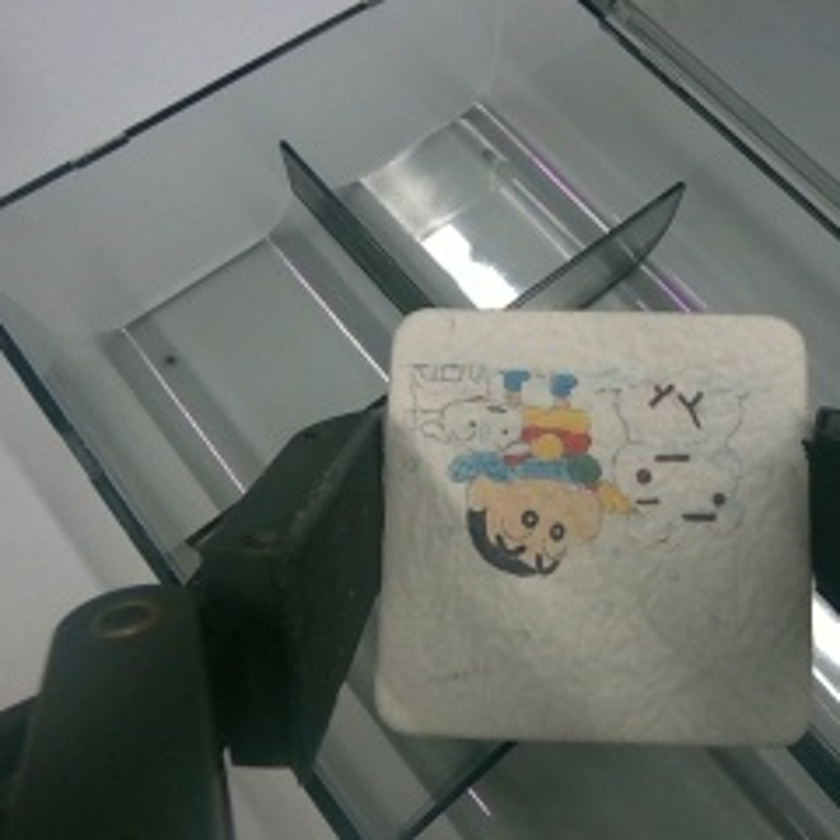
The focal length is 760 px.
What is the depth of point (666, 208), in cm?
16.2
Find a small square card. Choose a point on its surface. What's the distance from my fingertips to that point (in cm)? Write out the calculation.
Where the fingertips would meet: pixel (590, 462), depth ≈ 11.2 cm
Small square card: pixel (596, 603), depth ≈ 9.3 cm
Forward = object depth - fingertip depth = 9.3 - 11.2 = -1.9 cm
Right of the fingertips ≈ -0.1 cm
Down from the fingertips ≈ 1.6 cm
Total distance = √(forward² + right² + down²) = √((-1.9)² + (-0.1)² + 1.6²) = 2.5 cm
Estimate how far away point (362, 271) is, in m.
0.176
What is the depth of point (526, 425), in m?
0.097
